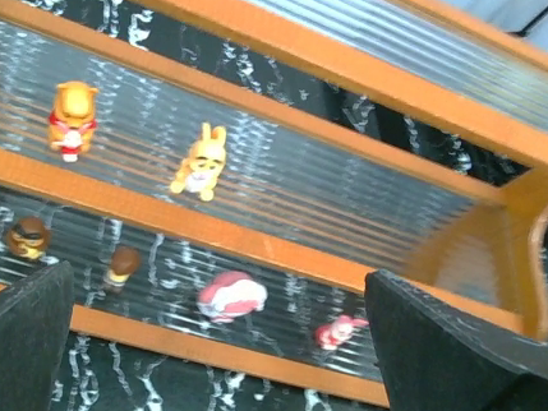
- Current distance from fingertips to the small pink toy @ (332, 333)?
- 340 mm
- how far left or right do the fingers have to go to be in line with the yellow bunny toy @ (198, 170)
- 18 mm left
- How far ahead of the fingertips, along the approach axis, is the yellow bunny toy @ (198, 170)?
- 143 mm
